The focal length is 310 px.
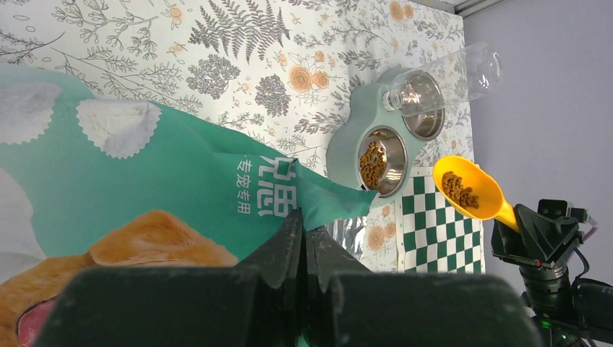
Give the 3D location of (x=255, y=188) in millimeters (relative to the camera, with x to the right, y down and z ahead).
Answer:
(-26, 6, 156)

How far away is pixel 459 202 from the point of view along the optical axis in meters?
0.392

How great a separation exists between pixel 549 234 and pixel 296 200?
45.0 cm

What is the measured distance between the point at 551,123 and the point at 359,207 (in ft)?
2.435

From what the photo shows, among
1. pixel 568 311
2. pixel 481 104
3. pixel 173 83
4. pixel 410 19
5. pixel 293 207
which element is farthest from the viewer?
pixel 481 104

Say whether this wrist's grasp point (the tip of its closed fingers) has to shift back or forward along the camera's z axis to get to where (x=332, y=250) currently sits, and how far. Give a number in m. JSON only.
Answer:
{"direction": "back", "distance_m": 0.056}

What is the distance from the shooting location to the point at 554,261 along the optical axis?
0.416 m

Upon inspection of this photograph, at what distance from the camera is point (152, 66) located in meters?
0.371

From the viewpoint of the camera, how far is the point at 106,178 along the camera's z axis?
18.0 cm

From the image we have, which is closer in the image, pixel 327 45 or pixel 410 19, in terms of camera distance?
pixel 327 45

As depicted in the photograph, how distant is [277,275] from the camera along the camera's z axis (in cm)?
7.2

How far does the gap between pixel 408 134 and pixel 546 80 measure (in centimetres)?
38.5

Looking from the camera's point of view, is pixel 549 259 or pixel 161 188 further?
pixel 549 259

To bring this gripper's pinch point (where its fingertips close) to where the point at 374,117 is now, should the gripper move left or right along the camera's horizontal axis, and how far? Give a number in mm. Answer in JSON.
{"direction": "right", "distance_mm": 110}

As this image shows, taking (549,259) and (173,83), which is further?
(549,259)

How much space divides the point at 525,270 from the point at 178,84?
1.820 feet

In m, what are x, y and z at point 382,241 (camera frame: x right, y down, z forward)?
(0.142, 0.123, 0.590)

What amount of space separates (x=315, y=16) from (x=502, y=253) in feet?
1.532

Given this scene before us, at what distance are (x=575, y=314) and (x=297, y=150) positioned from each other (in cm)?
47.1

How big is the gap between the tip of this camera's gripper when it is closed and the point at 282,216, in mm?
10

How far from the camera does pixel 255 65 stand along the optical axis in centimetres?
44.7

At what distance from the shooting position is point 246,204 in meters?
0.157

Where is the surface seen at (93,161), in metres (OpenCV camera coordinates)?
(-0.127, -0.009, 0.182)

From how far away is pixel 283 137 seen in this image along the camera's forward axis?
0.472 m

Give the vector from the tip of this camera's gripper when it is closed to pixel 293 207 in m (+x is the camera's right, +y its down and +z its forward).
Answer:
(-0.005, -0.004, 0.001)

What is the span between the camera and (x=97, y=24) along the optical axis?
0.340 metres

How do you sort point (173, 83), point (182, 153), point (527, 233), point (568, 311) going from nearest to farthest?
1. point (182, 153)
2. point (173, 83)
3. point (527, 233)
4. point (568, 311)
